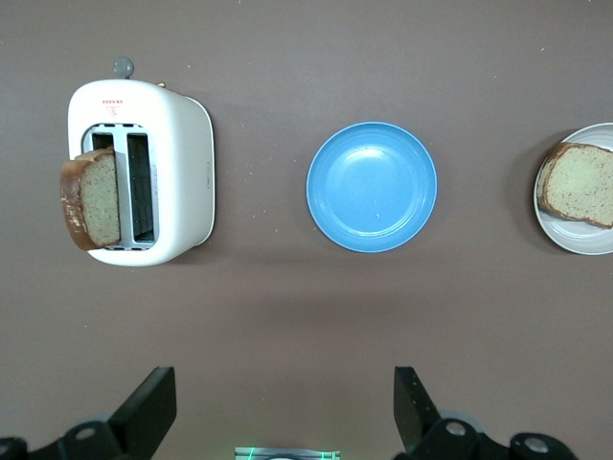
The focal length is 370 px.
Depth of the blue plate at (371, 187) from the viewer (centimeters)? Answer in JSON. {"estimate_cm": 58.3}
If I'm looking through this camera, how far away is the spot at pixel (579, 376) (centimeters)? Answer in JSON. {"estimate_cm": 63.5}
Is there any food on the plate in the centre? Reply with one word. No
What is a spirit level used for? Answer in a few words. Checking if surfaces are level
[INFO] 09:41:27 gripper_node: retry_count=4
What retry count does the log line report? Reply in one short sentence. The log reports a retry count of 4.
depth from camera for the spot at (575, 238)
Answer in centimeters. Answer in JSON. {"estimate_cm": 58.1}
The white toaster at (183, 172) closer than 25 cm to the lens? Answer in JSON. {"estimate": false}
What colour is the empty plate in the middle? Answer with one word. Blue
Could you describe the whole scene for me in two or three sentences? A white toaster with a slice of bread at its slots sits on the left of a plain greyish-brown surface, with an empty blue plate in the middle. On the right, another slice of bread rests on a white plate that is partly cut off by the edge of the photo. Dark robot parts reach in from the bottom.
